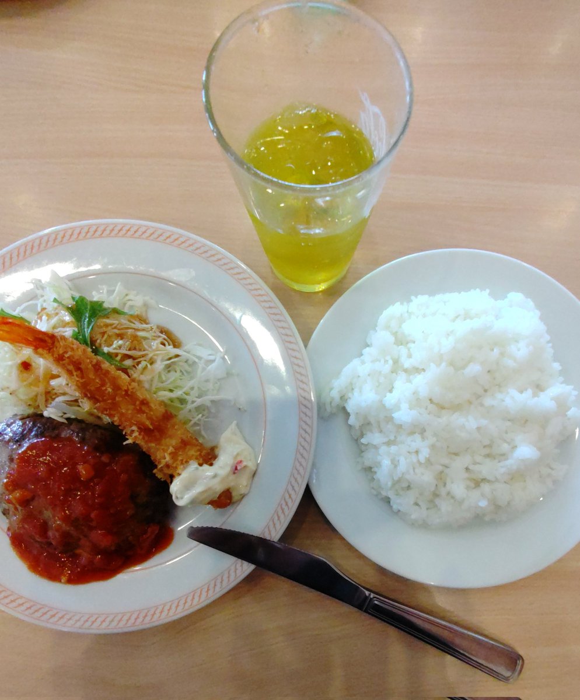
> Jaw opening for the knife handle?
1.6cm
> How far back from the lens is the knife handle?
37.2cm
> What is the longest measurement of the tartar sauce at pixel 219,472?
5.3cm
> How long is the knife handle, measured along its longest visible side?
9.5cm
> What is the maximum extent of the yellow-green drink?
10.5cm
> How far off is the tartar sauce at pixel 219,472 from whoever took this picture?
37.1cm
